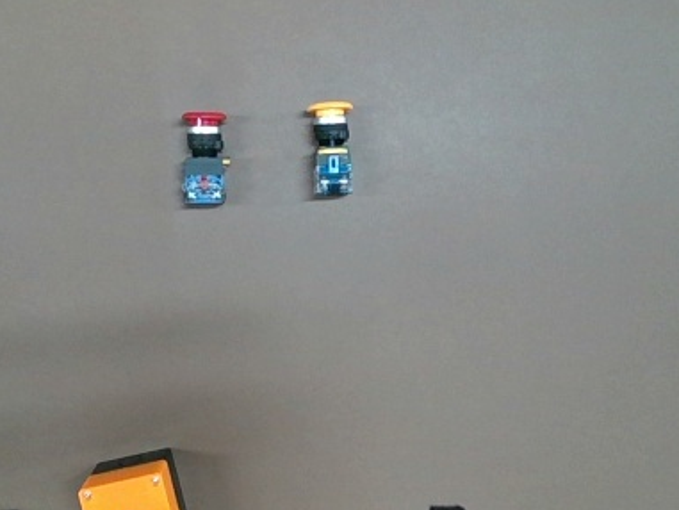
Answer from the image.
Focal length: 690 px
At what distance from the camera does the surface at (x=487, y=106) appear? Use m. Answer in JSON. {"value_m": 0.620}
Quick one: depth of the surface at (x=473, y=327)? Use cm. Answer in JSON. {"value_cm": 63.6}
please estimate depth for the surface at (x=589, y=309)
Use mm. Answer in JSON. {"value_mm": 644}
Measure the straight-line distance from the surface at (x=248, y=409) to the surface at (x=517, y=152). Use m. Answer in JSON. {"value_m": 0.332}
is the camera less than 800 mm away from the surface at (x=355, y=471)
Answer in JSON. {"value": true}
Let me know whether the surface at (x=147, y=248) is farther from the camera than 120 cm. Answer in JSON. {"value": false}
